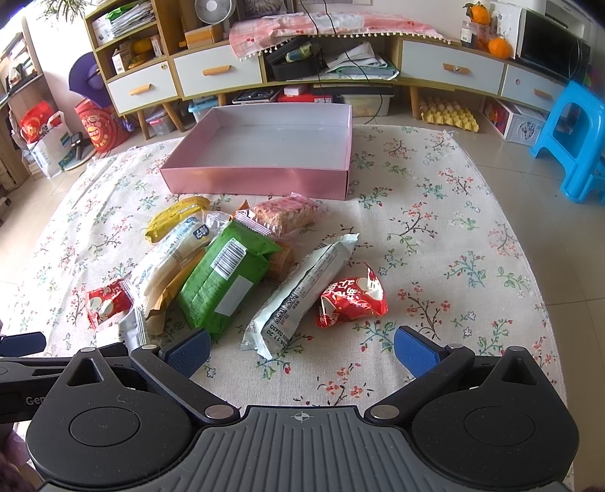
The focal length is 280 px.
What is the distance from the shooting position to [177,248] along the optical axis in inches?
9.66

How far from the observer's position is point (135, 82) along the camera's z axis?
35.37 inches

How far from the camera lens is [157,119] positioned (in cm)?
110.8

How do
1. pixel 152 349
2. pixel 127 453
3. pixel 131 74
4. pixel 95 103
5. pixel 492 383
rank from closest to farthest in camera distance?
pixel 127 453 < pixel 492 383 < pixel 152 349 < pixel 131 74 < pixel 95 103

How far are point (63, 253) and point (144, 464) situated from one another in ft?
1.467

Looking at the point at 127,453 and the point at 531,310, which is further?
the point at 531,310

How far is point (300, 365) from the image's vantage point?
0.219 m

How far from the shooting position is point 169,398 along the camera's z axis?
2.44 inches

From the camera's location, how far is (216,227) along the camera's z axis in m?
0.258

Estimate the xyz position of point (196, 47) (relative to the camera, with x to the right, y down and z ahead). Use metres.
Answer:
(-0.419, -0.836, 0.814)

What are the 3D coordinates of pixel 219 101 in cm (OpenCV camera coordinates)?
(-36.2, -69.0, 104.8)

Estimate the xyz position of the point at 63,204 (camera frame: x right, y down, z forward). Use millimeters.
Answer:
(-481, -115, 405)

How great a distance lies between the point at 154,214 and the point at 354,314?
0.949ft

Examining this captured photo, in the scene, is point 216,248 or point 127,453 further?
point 216,248

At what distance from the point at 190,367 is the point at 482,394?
0.334 ft

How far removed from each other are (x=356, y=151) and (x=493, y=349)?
0.319m

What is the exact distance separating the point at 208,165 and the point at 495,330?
1.396 feet

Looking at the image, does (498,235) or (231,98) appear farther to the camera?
(231,98)

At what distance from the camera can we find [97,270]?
29.4 centimetres

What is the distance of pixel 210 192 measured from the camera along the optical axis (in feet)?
1.158

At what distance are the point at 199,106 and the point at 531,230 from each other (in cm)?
138.8

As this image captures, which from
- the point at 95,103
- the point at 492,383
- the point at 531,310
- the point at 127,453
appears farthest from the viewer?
the point at 95,103

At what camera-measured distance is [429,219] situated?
0.301 meters
